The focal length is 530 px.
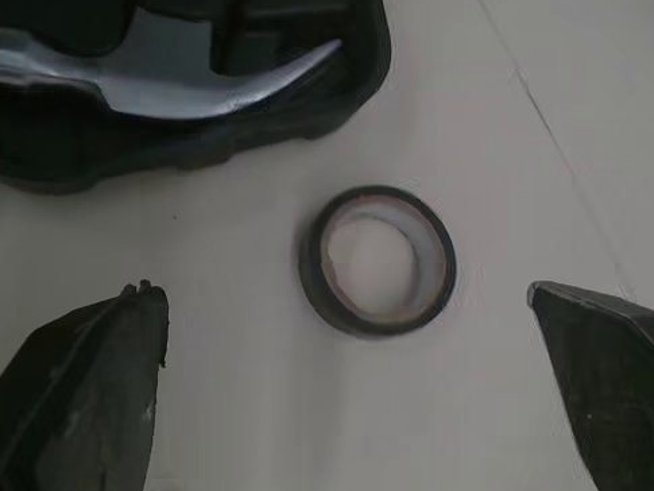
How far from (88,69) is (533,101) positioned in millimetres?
185

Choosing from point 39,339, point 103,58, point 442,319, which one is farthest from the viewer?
point 442,319

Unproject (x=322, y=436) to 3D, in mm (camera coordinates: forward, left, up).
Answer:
(181, 1, -65)

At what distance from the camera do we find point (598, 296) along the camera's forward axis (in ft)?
0.283

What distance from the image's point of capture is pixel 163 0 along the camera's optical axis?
0.569 feet

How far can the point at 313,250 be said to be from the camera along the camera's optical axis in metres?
0.186

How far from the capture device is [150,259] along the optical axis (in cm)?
18.0

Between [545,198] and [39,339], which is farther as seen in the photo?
[545,198]

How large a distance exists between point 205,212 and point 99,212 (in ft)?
0.118

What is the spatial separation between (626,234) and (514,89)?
81 mm

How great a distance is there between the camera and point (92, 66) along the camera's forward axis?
0.166m

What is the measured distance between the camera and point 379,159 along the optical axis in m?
0.213

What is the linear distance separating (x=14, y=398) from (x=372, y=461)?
14.6 centimetres

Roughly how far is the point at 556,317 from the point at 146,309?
0.231 ft

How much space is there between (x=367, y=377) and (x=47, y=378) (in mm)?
141

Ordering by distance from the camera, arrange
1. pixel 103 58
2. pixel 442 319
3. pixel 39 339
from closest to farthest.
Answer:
pixel 39 339
pixel 103 58
pixel 442 319

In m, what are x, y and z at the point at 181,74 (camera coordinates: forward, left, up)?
(0.172, 0.048, 0.056)

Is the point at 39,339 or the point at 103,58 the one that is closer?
the point at 39,339

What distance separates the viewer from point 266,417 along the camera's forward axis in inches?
6.98

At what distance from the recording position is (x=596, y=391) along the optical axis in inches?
3.15

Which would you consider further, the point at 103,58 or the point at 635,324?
the point at 103,58

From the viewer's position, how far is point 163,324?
0.100 m

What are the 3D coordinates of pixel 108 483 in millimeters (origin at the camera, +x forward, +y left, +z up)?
(68, 28, -31)
